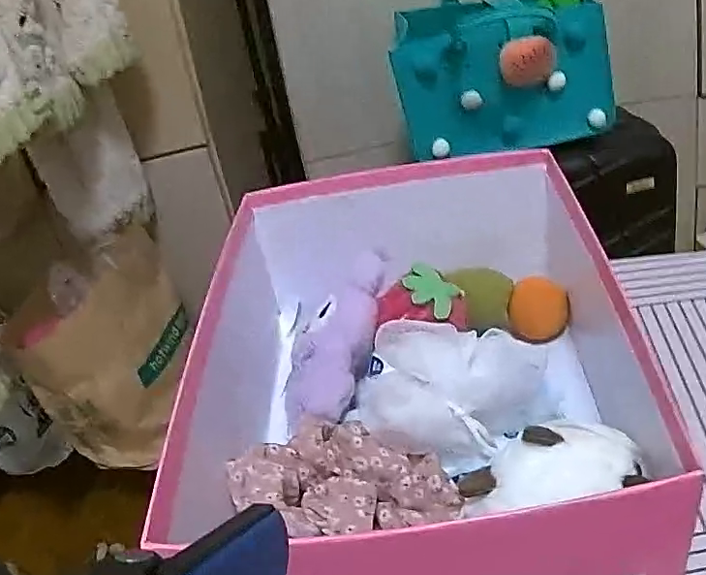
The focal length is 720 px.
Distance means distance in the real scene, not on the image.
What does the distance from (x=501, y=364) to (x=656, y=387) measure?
0.306 ft

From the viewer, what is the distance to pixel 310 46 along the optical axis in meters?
1.08

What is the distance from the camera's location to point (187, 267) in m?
1.41

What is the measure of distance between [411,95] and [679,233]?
673 mm

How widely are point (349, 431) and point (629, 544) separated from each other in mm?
155

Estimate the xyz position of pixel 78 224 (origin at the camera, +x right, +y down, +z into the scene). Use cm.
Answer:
(-48.8, -11.5, 121.2)

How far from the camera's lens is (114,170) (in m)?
1.22

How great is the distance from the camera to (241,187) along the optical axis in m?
1.38

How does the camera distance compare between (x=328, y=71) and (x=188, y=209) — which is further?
(x=188, y=209)

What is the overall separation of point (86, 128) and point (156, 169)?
184mm

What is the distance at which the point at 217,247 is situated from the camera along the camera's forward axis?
1391 millimetres

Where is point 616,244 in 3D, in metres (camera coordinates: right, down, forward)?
(0.392, -0.068, 1.035)

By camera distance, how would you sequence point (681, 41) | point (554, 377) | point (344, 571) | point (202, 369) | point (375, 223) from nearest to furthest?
point (344, 571)
point (202, 369)
point (554, 377)
point (375, 223)
point (681, 41)

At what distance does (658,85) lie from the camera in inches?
44.63

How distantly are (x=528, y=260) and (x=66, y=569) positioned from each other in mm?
1127

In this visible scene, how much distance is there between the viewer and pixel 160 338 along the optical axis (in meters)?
1.19

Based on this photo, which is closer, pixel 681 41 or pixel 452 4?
pixel 452 4

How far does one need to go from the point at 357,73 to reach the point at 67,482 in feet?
3.28

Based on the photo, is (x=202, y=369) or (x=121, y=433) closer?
(x=202, y=369)

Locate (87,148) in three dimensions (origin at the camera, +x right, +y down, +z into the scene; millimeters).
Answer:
(-461, -237, 1167)

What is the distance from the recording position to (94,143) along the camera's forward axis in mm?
1173

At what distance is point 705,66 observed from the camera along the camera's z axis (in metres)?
1.11

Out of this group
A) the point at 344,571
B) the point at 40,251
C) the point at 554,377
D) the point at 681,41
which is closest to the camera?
the point at 344,571
